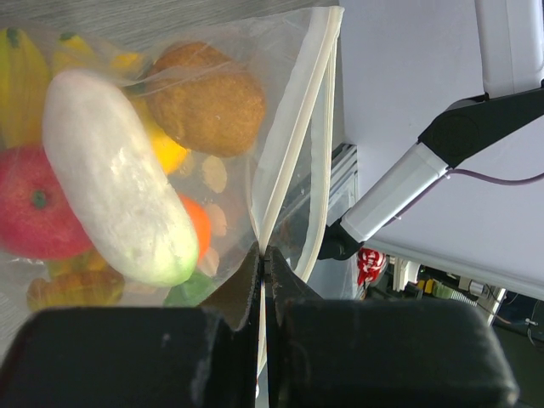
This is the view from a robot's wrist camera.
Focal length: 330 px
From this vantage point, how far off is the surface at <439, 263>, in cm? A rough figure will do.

87

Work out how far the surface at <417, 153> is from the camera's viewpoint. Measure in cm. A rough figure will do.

44

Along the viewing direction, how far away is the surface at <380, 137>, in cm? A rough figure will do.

79

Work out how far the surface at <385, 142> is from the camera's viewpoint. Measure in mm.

791

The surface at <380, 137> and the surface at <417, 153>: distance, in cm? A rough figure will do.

36

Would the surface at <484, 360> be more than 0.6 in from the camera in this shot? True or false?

true

